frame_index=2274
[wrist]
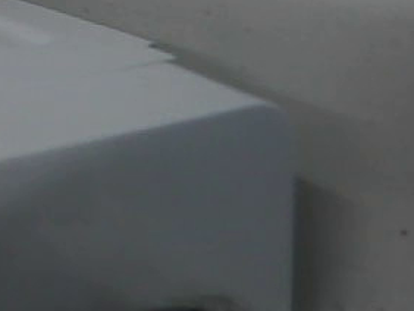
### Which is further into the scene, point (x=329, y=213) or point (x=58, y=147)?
Point (x=329, y=213).

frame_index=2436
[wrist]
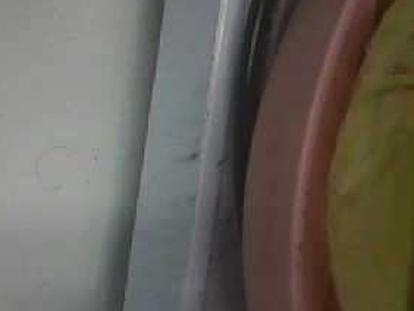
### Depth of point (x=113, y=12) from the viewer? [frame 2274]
0.193 m.

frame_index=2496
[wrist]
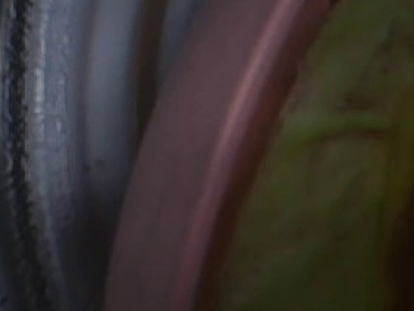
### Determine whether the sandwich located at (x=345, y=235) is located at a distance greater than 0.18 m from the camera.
No.

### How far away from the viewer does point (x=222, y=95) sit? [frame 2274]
0.115 m.

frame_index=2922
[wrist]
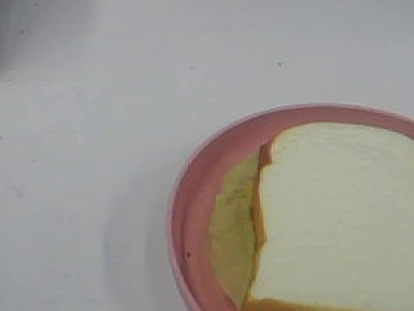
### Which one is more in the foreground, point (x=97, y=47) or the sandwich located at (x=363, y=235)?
The sandwich located at (x=363, y=235).

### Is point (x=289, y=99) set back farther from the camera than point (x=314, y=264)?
Yes.

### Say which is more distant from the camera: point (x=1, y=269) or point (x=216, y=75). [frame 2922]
Point (x=216, y=75).

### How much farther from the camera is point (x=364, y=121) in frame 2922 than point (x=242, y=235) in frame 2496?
0.357 m.

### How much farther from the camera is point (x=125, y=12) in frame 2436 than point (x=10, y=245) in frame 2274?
0.145 m.

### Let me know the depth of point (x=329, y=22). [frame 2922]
0.605 m.

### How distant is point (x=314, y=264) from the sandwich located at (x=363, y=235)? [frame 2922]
0.033 m.

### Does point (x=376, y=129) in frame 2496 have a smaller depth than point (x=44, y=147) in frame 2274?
No.

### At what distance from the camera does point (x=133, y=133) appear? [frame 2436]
0.242 m.

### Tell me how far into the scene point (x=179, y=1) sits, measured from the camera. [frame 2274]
0.166 m.

